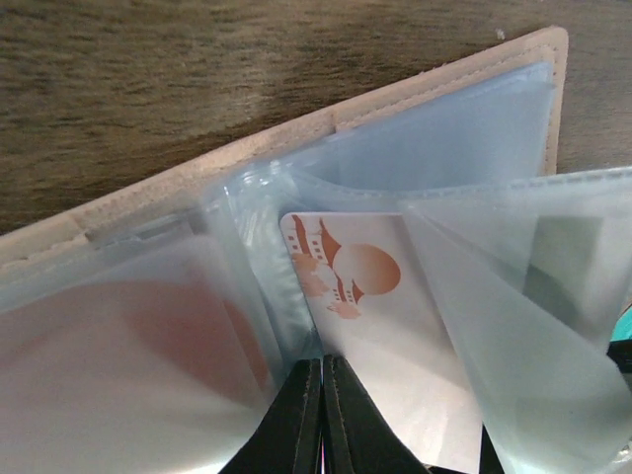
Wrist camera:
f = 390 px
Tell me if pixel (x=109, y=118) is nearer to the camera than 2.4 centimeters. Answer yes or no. No.
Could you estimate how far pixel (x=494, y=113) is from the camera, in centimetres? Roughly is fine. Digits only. 8
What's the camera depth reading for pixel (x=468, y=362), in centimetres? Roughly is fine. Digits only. 7
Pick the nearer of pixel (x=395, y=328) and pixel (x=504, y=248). pixel (x=504, y=248)
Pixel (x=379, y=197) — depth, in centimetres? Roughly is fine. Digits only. 7
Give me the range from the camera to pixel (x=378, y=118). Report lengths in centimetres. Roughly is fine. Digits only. 7
